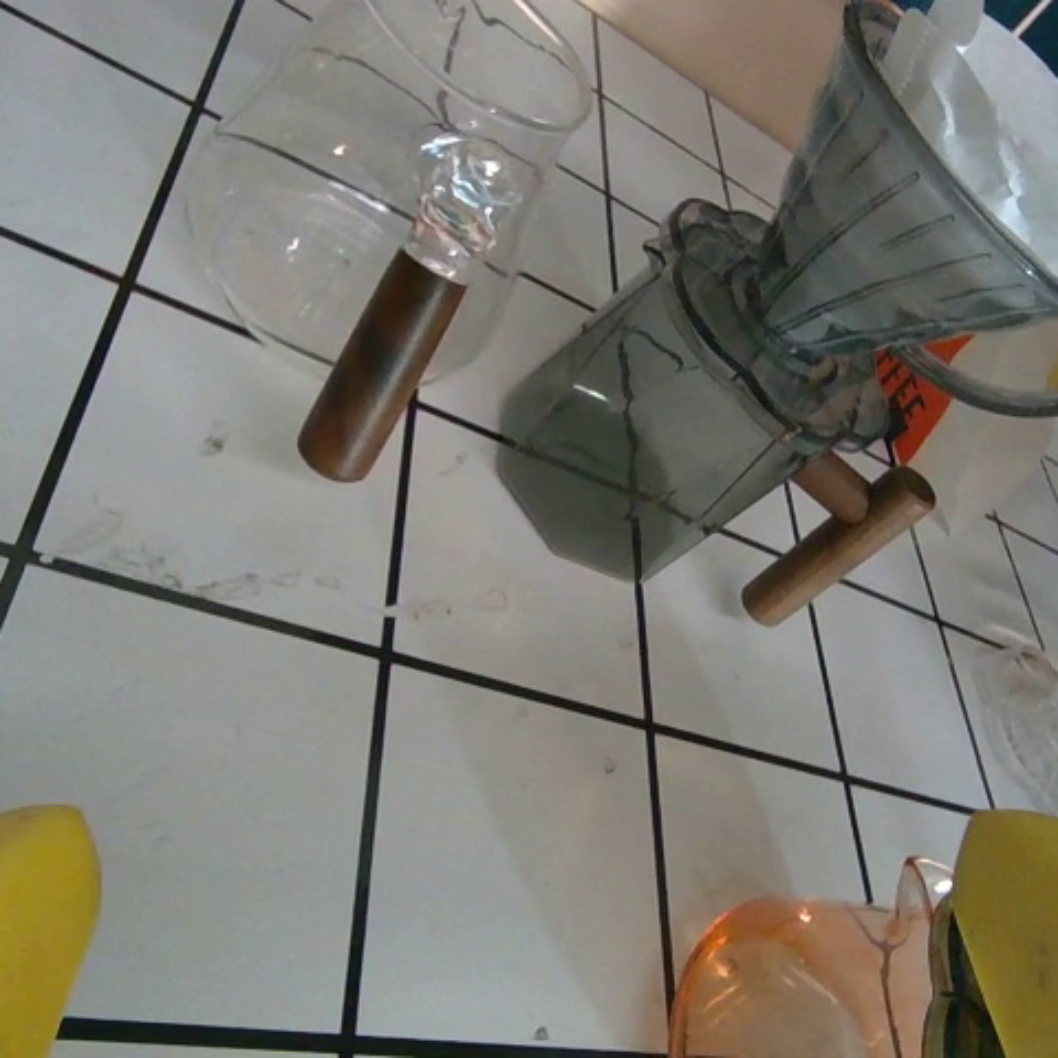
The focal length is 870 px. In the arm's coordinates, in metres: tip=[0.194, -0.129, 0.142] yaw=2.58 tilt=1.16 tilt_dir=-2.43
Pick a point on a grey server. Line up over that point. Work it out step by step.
Grey server: pixel (651, 439)
Where the gripper would land: (175, 989)
Gap right in the image ≈ 0.097 m
Gap up in the image ≈ 0.156 m
Image right, in the arm's axes = (cos(yaw), sin(yaw)) = (cos(2.58), sin(2.58)) = (-0.846, 0.533)
Image up, in the arm's axes = (-sin(yaw), cos(yaw)) = (-0.533, -0.846)
Move = gap right × image right + gap up × image up = 0.097 × (-0.846, 0.533) + 0.156 × (-0.533, -0.846) = (-0.165, -0.080) m
Goal = tip + move = (0.194, -0.129) + (-0.165, -0.080) = (0.029, -0.209) m
Length of the move = √((-0.165)² + (-0.080)²) = 0.183 m
Lined up to begin with (within 0.02 m)? 0.183 ≥ 0.02, so no
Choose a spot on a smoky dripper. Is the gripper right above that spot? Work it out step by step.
Smoky dripper: pixel (873, 243)
Where the gripper would land: (175, 989)
Gap right in the image ≈ 0.095 m
Gap up in the image ≈ 0.157 m
Image right, in the arm's axes = (cos(yaw), sin(yaw)) = (cos(2.58), sin(2.58)) = (-0.846, 0.533)
Image up, in the arm's axes = (-sin(yaw), cos(yaw)) = (-0.533, -0.846)
Move = gap right × image right + gap up × image up = 0.095 × (-0.846, 0.533) + 0.157 × (-0.533, -0.846) = (-0.164, -0.082) m
Goal = tip + move = (0.194, -0.129) + (-0.164, -0.082) = (0.030, -0.211) m
Length of the move = √((-0.164)² + (-0.082)²) = 0.183 m
Lined up (within 0.02 m)? 0.183 ≥ 0.02, so no
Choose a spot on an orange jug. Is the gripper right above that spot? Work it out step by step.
Orange jug: pixel (803, 984)
Where the gripper would land: (175, 989)
Gap right in the image ≈ 0.197 m
Gap up in the image ≈ 0.014 m
Image right, in the arm's axes = (cos(yaw), sin(yaw)) = (cos(2.58), sin(2.58)) = (-0.846, 0.533)
Image up, in the arm's axes = (-sin(yaw), cos(yaw)) = (-0.533, -0.846)
Move = gap right × image right + gap up × image up = 0.197 × (-0.846, 0.533) + 0.014 × (-0.533, -0.846) = (-0.174, 0.093) m
Goal = tip + move = (0.194, -0.129) + (-0.174, 0.093) = (0.020, -0.036) m
Length of the move = √((-0.174)² + 0.093²) = 0.197 m
Lined up (within 0.02 m)? 0.197 ≥ 0.02, so no
